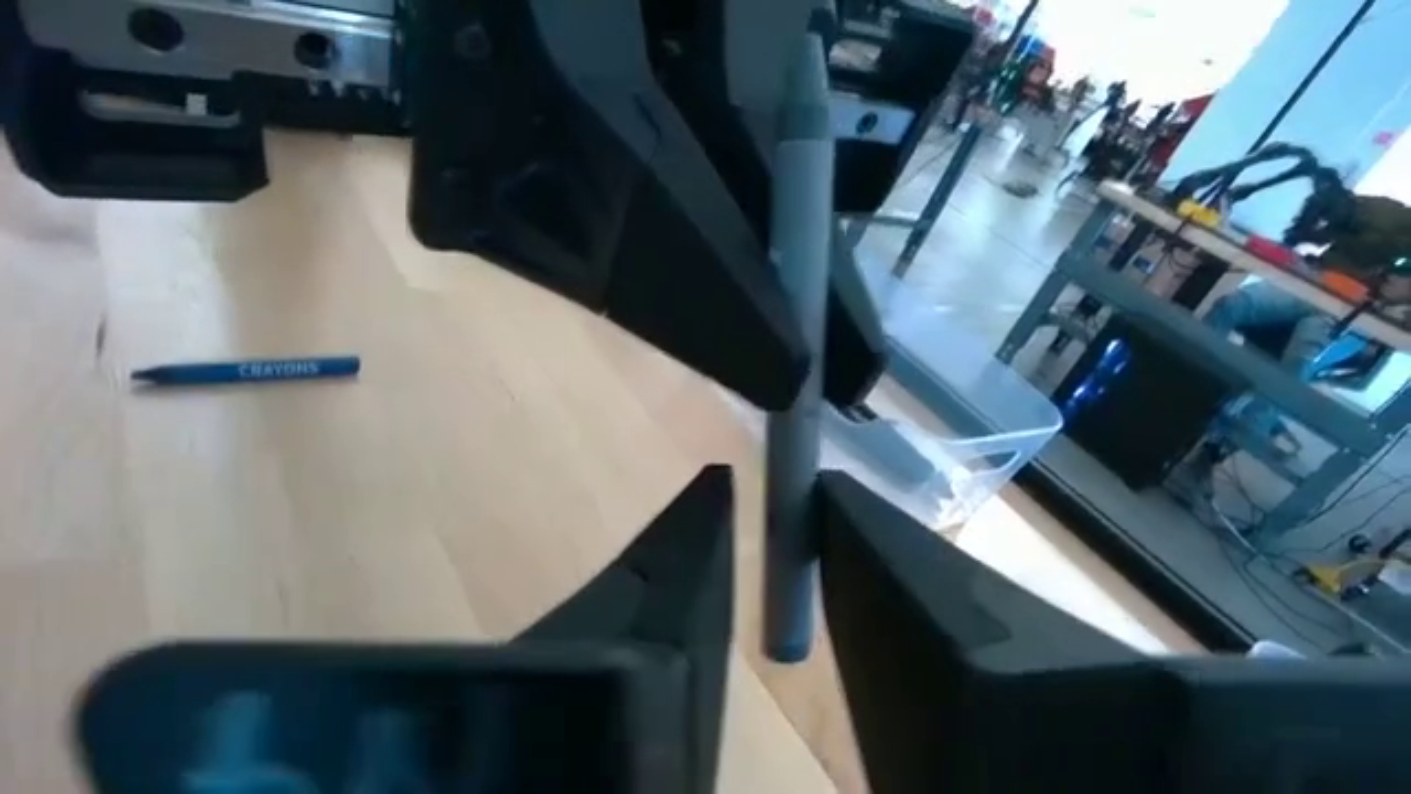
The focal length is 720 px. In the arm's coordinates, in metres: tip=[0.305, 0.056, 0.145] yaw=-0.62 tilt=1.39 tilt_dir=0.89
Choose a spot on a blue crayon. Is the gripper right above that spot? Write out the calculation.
Blue crayon: at (256, 371)
Spot straight below the gripper: (771, 517)
Offset right in the picture ≈ -0.178 m
Offset up in the picture ≈ 0.199 m
Picture right, in the arm's axes = (cos(yaw), sin(yaw)) = (cos(-0.62), sin(-0.62)) = (0.814, -0.581)
Picture up, in the arm's axes = (-sin(yaw), cos(yaw)) = (0.581, 0.814)
Move = offset right * picture right + offset up * picture up = -0.178 * (0.814, -0.581) + 0.199 * (0.581, 0.814) = (-0.029, 0.265) m
Goal = tip + move = (0.305, 0.056) + (-0.029, 0.265) = (0.276, 0.321) m
Distance to move = sqrt((-0.029)^2 + 0.265^2) = 0.267 m
Lined up (within 0.02 m)? 0.267 >= 0.02, so no
